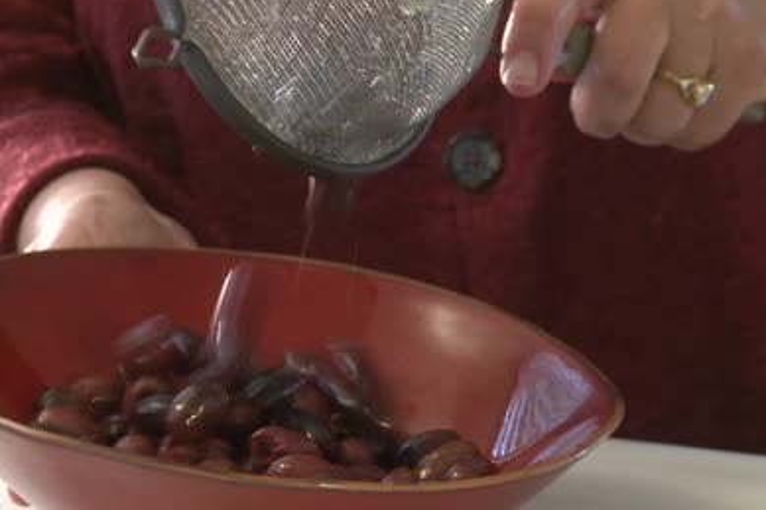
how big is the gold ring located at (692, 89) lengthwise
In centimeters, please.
approx. 2 cm

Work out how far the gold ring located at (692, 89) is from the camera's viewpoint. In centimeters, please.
approx. 73 cm

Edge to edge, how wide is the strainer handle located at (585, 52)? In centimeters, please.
approx. 2 cm

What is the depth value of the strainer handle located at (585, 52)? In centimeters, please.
approx. 72 cm

